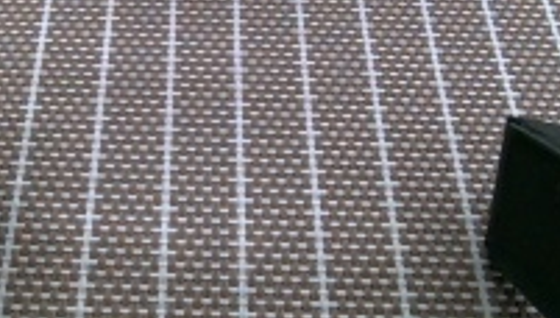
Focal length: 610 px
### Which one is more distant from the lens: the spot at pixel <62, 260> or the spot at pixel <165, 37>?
The spot at pixel <165, 37>

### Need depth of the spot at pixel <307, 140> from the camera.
11.0 cm

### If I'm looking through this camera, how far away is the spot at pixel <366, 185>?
10.8 cm

